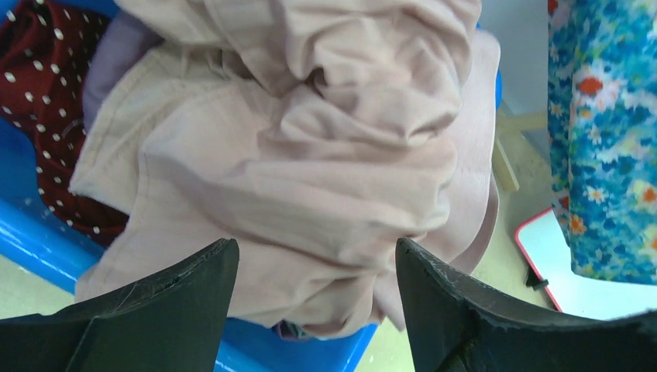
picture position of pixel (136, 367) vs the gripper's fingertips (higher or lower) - lower
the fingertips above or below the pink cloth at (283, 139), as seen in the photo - below
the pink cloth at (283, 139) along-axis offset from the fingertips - 50 millimeters
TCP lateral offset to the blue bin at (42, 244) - 127 millimeters to the left
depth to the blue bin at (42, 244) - 152 millimeters
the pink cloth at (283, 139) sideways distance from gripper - 17 millimeters to the left
